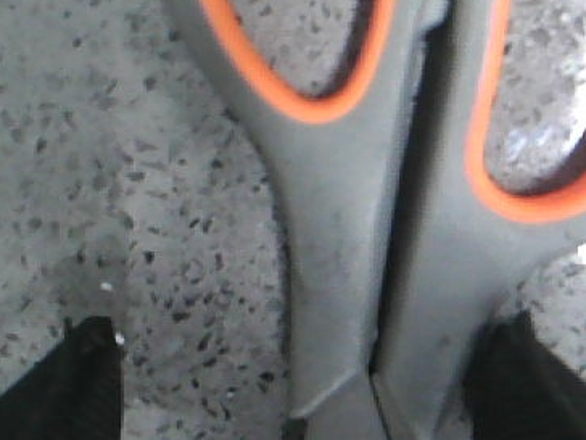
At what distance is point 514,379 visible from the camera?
0.104 metres

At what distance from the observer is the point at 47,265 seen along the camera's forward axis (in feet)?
0.435

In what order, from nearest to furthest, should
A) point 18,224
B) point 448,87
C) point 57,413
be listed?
point 57,413 < point 448,87 < point 18,224

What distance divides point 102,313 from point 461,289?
0.058 meters

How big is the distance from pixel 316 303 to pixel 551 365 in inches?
1.38

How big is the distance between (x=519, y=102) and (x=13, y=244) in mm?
84

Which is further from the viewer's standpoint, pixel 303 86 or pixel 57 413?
pixel 303 86

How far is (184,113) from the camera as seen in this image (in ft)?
0.412

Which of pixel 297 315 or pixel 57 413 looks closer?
pixel 57 413

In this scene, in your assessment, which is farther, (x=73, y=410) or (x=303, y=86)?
(x=303, y=86)

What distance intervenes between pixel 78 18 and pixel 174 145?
0.082 ft

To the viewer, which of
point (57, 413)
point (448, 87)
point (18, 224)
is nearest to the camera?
point (57, 413)

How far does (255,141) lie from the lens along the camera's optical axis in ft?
0.393

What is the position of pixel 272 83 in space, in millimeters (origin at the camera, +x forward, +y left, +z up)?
(116, 3, 20)

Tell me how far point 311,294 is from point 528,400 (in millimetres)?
36

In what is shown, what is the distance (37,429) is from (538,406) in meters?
0.056

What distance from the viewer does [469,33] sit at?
4.29 inches

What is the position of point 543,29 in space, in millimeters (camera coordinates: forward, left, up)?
(117, -38, 29)

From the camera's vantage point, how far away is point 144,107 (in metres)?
0.126

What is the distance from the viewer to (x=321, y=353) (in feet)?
0.400

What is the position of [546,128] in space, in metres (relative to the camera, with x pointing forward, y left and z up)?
(0.120, -0.039, 0.014)

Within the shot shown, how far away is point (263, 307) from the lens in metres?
0.131

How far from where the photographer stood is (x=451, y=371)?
4.87 inches
